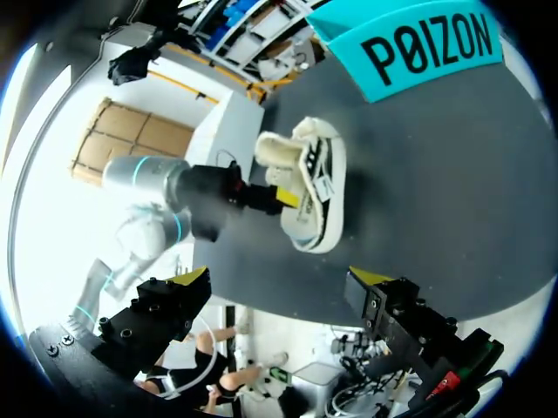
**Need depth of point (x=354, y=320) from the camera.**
roughly 8.7 in

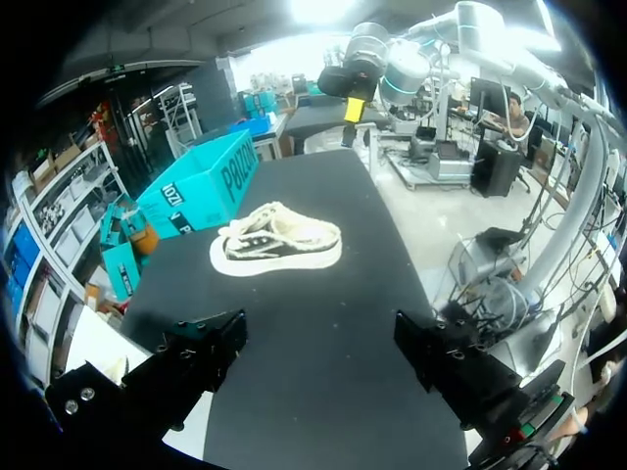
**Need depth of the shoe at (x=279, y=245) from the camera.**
roughly 12.7 in

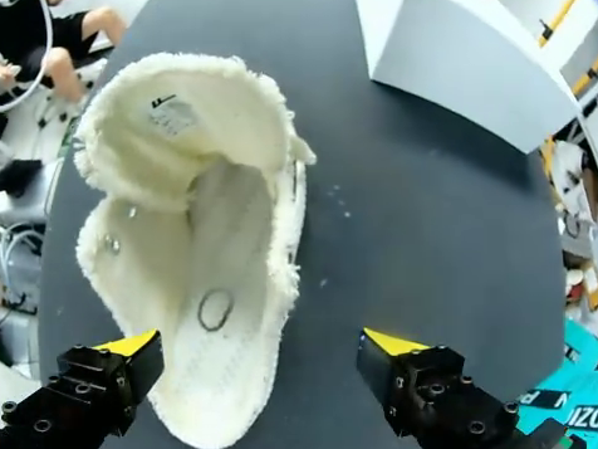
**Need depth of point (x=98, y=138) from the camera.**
roughly 3.1 in

